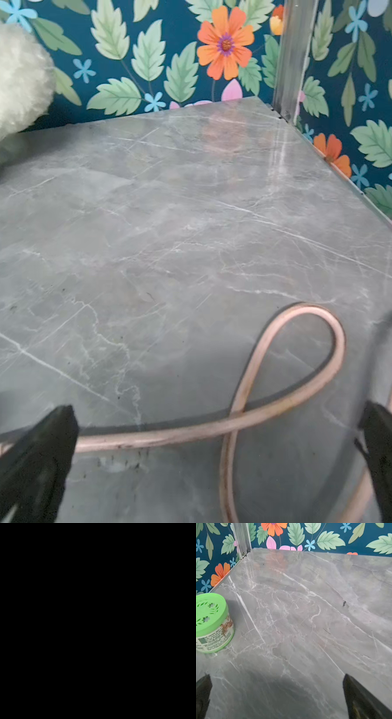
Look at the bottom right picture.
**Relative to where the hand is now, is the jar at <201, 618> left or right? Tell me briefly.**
My answer: left.

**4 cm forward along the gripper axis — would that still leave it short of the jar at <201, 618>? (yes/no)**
Yes.

